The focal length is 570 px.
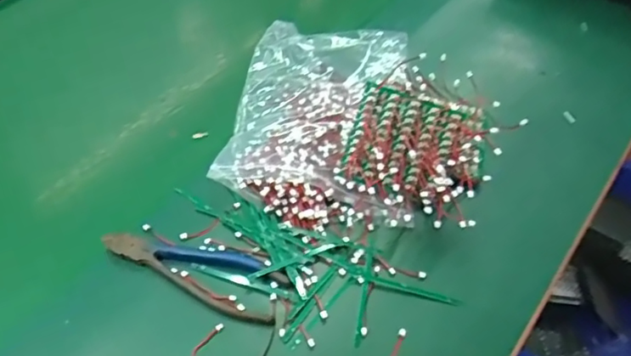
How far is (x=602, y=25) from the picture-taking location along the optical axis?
66.8cm

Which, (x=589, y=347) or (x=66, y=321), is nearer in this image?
(x=66, y=321)

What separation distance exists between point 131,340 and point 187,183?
0.468 ft

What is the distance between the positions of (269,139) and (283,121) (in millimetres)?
28

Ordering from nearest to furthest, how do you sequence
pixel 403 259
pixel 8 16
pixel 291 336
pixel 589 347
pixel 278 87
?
1. pixel 291 336
2. pixel 403 259
3. pixel 278 87
4. pixel 8 16
5. pixel 589 347

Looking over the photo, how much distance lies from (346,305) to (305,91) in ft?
0.75

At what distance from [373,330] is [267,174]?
154 millimetres

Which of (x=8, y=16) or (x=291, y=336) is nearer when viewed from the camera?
(x=291, y=336)

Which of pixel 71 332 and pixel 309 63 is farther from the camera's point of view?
pixel 309 63

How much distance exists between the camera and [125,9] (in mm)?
700

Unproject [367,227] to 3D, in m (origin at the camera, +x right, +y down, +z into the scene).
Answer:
(0.043, 0.041, 0.468)

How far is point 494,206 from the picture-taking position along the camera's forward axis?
49.5 centimetres

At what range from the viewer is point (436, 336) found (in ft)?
1.36

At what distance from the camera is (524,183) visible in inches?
20.33

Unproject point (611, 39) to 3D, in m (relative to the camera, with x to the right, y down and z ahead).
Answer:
(0.342, -0.160, 0.661)

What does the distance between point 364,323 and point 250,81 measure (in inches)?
11.10

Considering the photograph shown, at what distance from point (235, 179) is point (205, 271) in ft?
0.27

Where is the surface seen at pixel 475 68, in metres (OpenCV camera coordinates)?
(0.189, -0.130, 0.677)

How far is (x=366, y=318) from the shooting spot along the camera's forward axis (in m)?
0.42

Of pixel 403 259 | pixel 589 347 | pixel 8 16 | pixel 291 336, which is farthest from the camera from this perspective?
pixel 589 347

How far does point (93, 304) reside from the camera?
0.42 m

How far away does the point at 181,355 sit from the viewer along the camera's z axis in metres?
0.40

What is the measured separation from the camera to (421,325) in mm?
415
